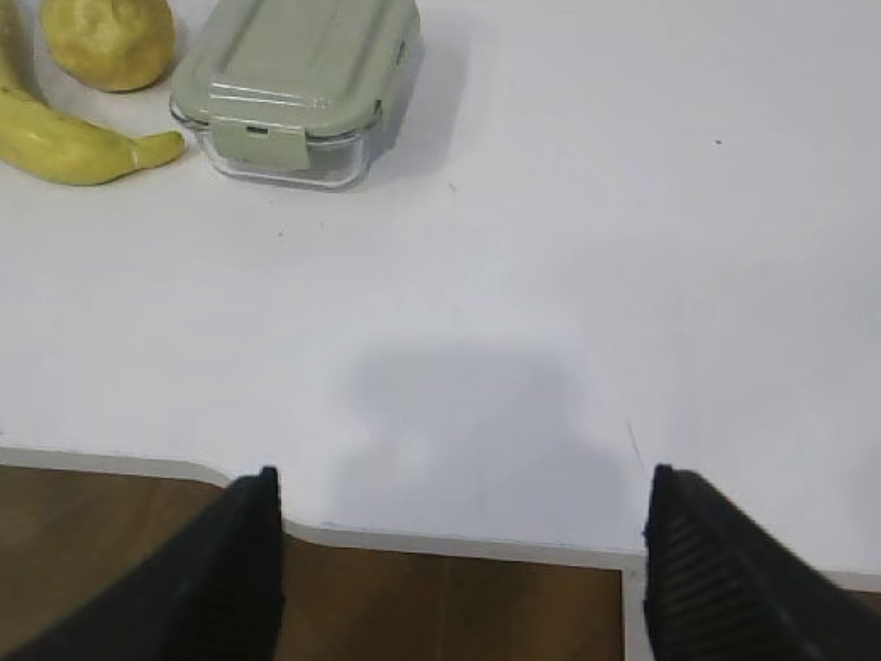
Question: Suppose the banana was the goal and the gripper had been traveling to the left as the camera sees it. Has it stopped short or overshot?
(1) stopped short (2) overshot
Answer: (1) stopped short

Question: If a wipe transition reveals the image starting from the left edge, is the gripper revealed after or before the pear?
(1) before (2) after
Answer: (2) after

